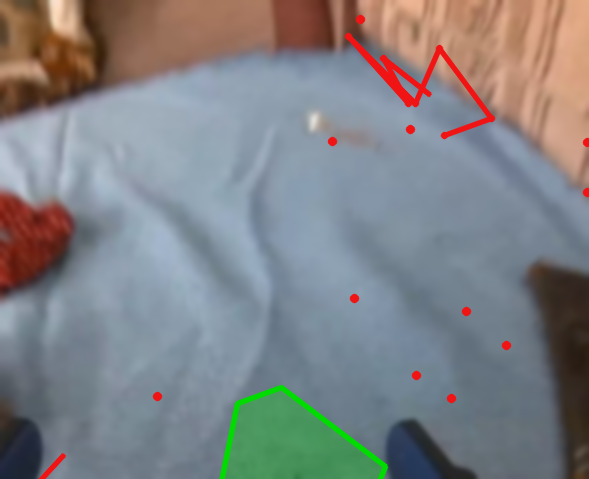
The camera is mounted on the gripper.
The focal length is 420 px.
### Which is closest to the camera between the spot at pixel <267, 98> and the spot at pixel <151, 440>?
Pretty sure it's the spot at pixel <151, 440>.

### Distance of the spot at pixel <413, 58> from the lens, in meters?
The camera is 0.513 m from the spot at pixel <413, 58>.

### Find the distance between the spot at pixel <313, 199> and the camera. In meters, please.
Around 0.292 m.

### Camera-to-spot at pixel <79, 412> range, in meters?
Roughly 0.163 m from the viewpoint.

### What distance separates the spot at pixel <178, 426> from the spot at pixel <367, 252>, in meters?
The distance is about 0.147 m.

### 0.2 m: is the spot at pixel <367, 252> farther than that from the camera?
yes

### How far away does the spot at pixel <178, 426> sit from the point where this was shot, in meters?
Roughly 0.161 m.

